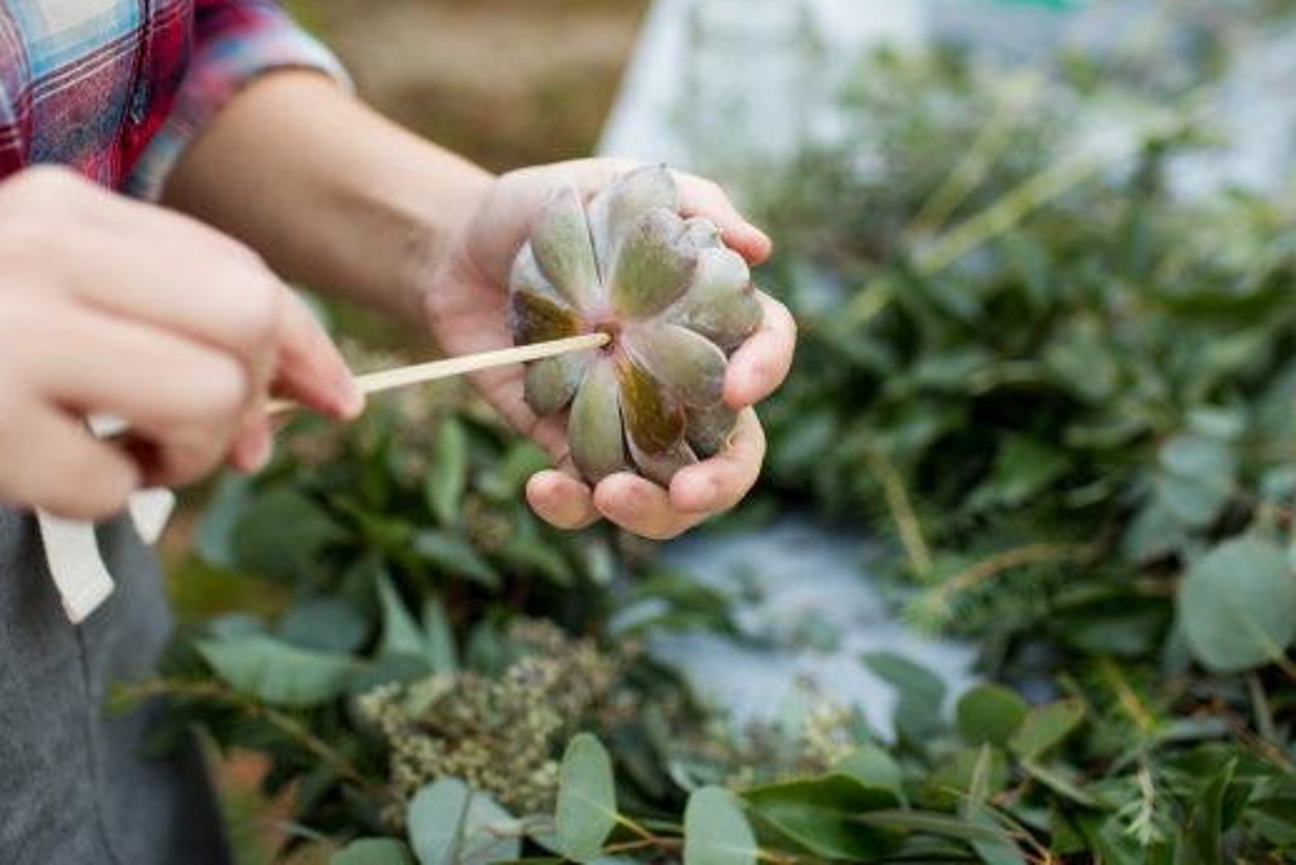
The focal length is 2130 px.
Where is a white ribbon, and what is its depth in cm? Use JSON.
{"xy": [86, 547], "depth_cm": 60.8}
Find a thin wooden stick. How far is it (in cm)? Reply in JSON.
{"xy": [459, 367], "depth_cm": 57.2}
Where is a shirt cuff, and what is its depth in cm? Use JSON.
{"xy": [226, 73], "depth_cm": 72.1}
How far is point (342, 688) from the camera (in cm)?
71.7
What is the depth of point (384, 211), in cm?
71.3
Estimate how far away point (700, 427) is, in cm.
58.8
